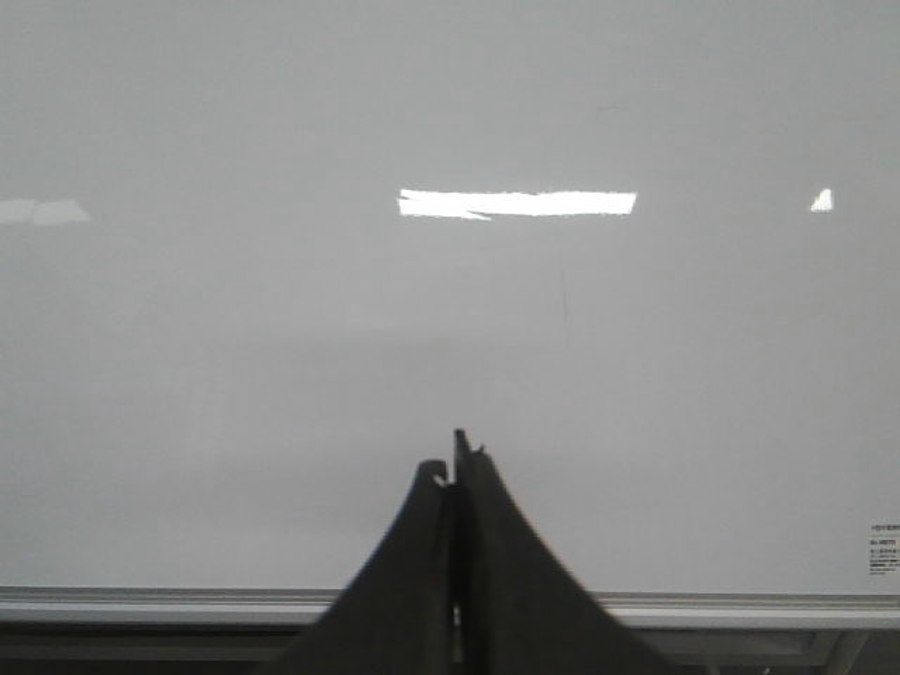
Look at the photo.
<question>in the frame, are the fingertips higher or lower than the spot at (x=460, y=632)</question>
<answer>Higher</answer>
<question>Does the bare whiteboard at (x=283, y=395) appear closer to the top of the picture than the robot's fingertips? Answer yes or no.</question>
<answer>Yes</answer>
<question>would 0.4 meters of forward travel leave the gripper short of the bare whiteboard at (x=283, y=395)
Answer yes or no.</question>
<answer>No</answer>
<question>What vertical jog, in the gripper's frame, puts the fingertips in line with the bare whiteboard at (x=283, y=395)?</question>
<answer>0.093 meters down</answer>
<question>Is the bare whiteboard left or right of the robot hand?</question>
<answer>Left</answer>
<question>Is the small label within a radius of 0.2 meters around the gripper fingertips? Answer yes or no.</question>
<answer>No</answer>
